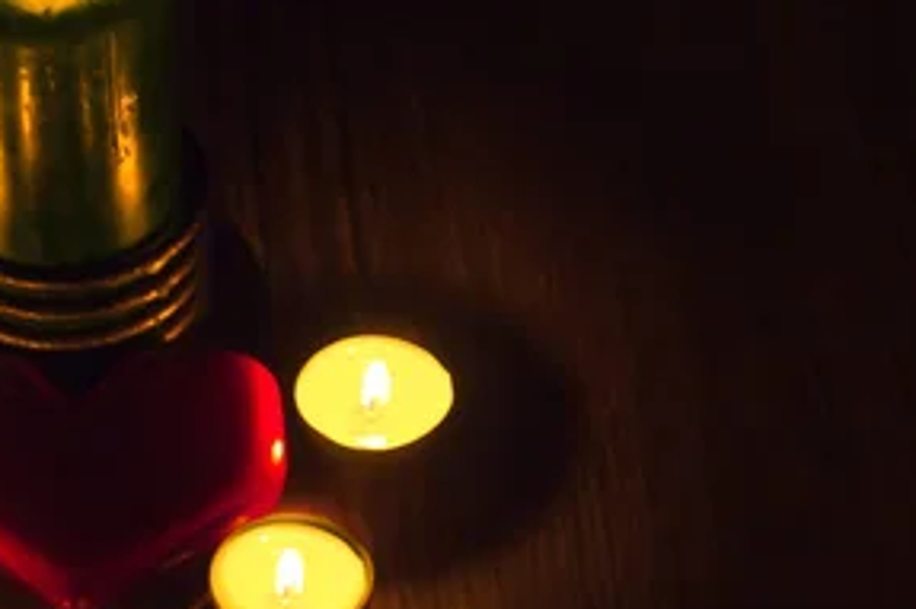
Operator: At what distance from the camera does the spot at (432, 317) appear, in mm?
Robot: 838 mm
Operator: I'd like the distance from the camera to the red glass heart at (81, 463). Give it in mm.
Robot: 754 mm
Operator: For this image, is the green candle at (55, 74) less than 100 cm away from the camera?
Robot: yes
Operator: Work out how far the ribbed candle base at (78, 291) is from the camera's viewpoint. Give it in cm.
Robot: 77.3 cm
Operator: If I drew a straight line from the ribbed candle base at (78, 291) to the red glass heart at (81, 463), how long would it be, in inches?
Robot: 1.8 in
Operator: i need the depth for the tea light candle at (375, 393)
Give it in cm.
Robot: 78.8 cm
